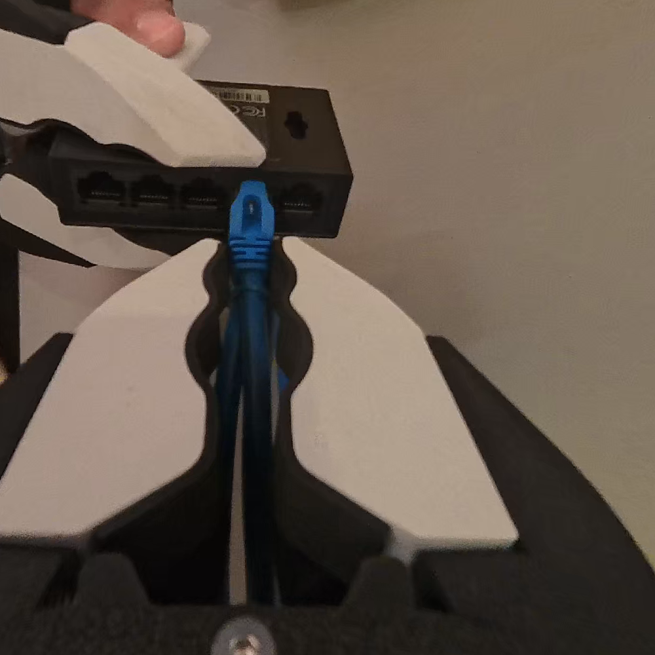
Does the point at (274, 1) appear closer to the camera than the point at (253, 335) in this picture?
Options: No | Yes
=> No
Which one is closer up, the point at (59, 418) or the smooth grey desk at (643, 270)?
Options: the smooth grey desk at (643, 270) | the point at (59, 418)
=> the point at (59, 418)
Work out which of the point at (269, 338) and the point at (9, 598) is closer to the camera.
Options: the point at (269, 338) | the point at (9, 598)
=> the point at (9, 598)
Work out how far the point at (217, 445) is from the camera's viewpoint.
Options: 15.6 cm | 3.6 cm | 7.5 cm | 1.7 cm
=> 7.5 cm
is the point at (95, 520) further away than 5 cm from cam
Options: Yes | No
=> Yes
